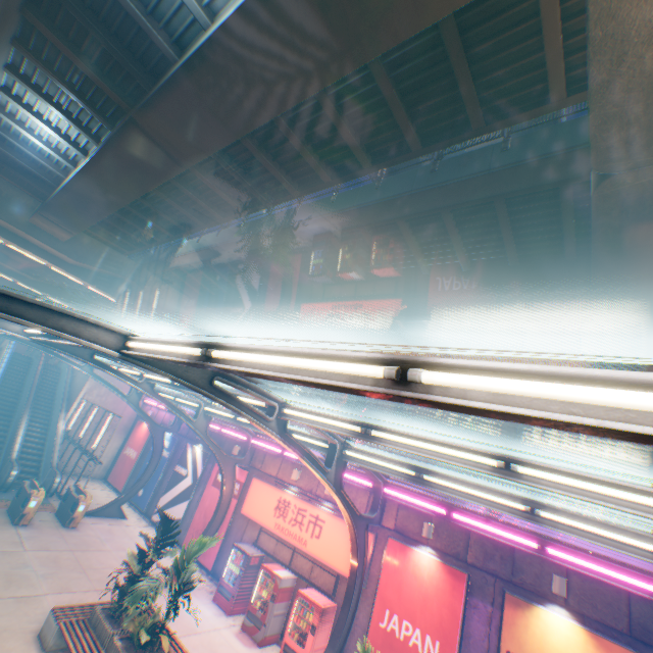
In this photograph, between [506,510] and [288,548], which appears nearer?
[506,510]

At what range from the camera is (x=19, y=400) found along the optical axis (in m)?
21.2

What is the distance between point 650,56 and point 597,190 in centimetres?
331

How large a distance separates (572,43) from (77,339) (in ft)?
36.1

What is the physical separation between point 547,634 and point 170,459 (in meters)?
19.5

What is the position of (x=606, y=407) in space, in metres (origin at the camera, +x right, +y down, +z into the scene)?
(1.27, 0.37, 1.49)

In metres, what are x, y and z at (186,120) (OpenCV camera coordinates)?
(-4.19, -6.13, 9.74)

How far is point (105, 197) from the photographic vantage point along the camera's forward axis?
50.0 ft

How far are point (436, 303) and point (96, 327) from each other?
12828mm

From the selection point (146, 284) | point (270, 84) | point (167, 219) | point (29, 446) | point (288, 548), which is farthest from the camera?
point (146, 284)

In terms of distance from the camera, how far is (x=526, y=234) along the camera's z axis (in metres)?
11.7

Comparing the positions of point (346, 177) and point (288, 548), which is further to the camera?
point (288, 548)

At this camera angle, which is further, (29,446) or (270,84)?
(29,446)

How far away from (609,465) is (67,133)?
29.7 m

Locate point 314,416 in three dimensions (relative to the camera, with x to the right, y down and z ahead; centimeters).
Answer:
(-25, 189, 685)

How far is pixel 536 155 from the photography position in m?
10.3

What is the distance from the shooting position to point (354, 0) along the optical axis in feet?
19.7

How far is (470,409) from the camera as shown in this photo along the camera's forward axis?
5.90 feet

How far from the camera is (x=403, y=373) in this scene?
2.15 meters

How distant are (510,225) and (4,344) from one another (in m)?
32.6

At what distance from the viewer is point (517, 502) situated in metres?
6.62

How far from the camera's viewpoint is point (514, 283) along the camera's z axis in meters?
12.4

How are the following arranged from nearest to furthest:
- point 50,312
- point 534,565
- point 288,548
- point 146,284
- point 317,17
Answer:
point 50,312
point 317,17
point 534,565
point 288,548
point 146,284
